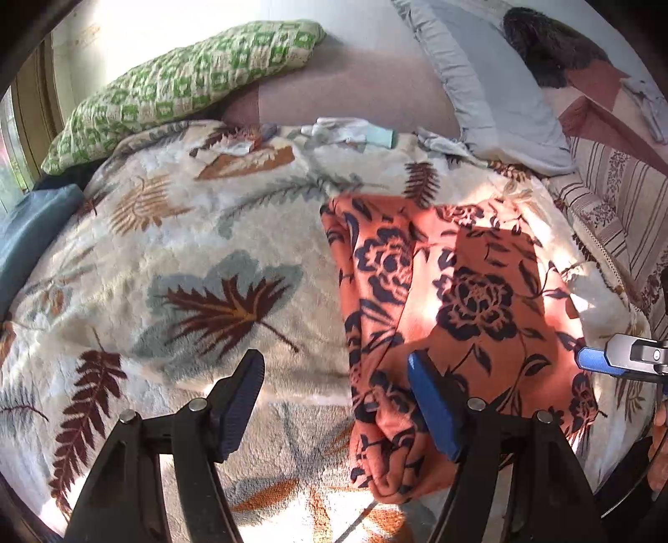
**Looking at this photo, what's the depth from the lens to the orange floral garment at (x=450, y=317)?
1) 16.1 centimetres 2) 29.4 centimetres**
1) 16.1 centimetres

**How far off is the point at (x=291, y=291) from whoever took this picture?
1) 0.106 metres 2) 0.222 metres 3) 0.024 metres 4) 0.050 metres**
2) 0.222 metres

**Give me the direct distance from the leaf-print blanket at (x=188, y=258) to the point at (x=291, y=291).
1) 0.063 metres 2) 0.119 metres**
2) 0.119 metres

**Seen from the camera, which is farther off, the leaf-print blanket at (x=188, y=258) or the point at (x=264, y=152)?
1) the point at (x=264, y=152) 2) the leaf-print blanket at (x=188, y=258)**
1) the point at (x=264, y=152)

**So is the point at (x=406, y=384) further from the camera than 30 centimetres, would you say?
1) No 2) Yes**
1) No

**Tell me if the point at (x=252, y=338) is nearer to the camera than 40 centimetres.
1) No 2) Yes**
2) Yes

